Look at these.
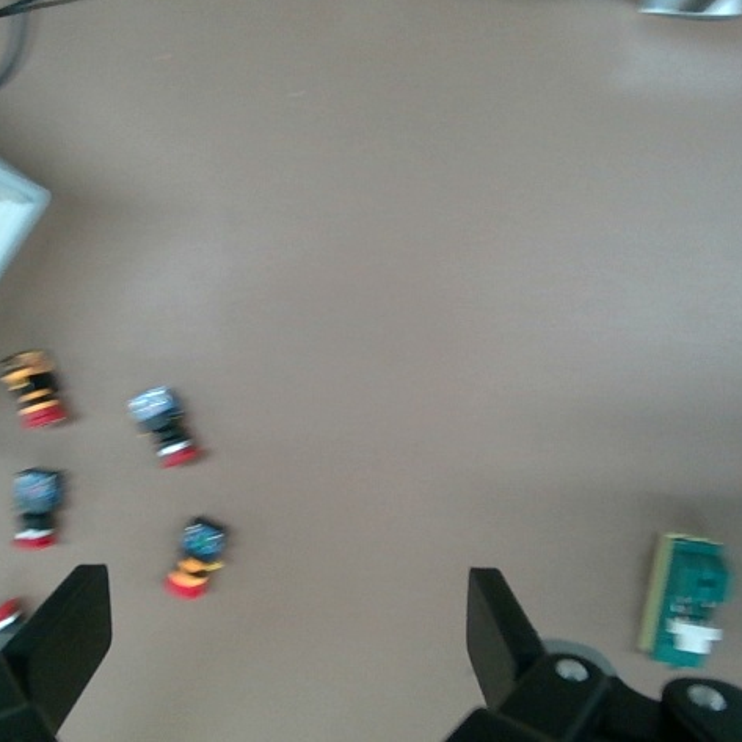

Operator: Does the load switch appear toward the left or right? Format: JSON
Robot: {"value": "right"}
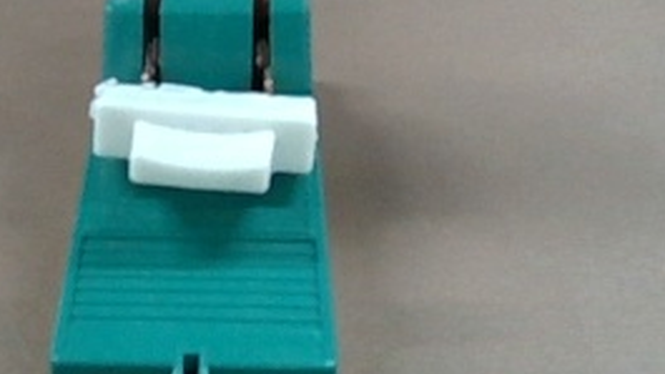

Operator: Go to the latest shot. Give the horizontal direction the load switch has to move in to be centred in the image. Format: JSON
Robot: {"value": "right"}
